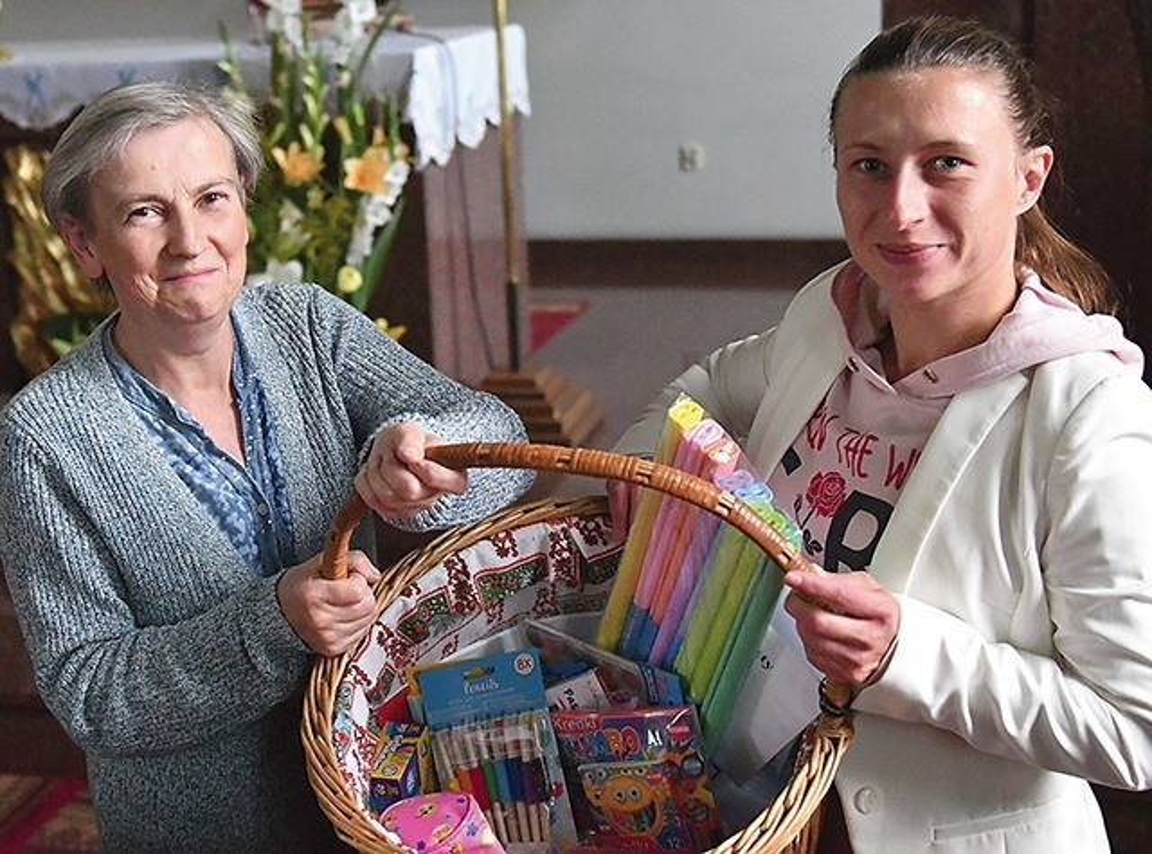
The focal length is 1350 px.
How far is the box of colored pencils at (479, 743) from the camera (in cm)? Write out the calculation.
Opposite edges: (468, 659), (510, 853)
True size ≈ 19.3 cm
Size in pixels = sqrt((510 - 468)^2 + (853 - 659)^2) = 198 px
Distance from the camera = focal length * true size / size in pixels = 1350 * 19.3 / 198 = 131.6 cm
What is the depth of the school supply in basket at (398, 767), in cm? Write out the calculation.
Opposite edges: (393, 721), (393, 804)
True size ≈ 7.9 cm
Size in pixels = 804 - 721 = 83 px
Distance from the camera = focal length * true size / size in pixels = 1350 * 7.9 / 83 = 128.5 cm
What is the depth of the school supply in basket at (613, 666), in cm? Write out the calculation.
Opposite edges: (530, 620), (684, 705)
True size ≈ 17.3 cm
Size in pixels = sqrt((684 - 530)^2 + (705 - 620)^2) = 176 px
Distance from the camera = focal length * true size / size in pixels = 1350 * 17.3 / 176 = 132.7 cm
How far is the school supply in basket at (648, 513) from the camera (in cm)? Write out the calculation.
Opposite edges: (691, 400), (597, 647)
True size ≈ 25.5 cm
Size in pixels = sqrt((691 - 597)^2 + (647 - 400)^2) = 264 px
Distance from the camera = focal length * true size / size in pixels = 1350 * 25.5 / 264 = 130.4 cm
